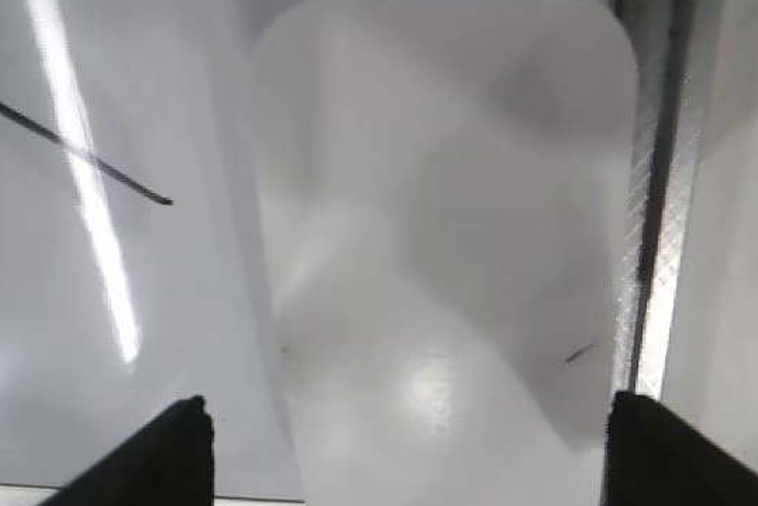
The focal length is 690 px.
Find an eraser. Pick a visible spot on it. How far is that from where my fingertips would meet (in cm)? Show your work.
Where the fingertips would meet: pixel (406, 440), depth ≈ 12.1 cm
Eraser: pixel (445, 293), depth ≈ 12.1 cm
Ahead = object depth - fingertip depth = 12.1 - 12.1 = 0.0 cm
Right of the fingertips ≈ 0.7 cm
Down from the fingertips ≈ -2.6 cm
Straight-line distance = √(ahead² + right² + down²) = √(0.0² + 0.7² + (-2.6)²) = 2.7 cm
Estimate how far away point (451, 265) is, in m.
0.119
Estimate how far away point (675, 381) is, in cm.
16.9
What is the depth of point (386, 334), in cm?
12.6
